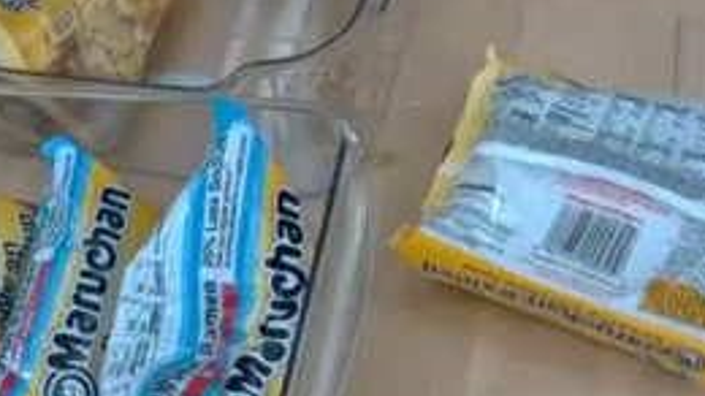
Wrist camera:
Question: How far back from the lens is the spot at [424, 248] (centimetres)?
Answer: 36.8

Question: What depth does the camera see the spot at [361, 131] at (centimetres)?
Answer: 44.2

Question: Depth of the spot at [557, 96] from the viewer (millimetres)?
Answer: 399

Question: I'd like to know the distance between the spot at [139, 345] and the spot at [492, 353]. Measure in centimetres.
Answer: 15.3

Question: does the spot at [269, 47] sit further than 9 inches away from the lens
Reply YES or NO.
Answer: YES

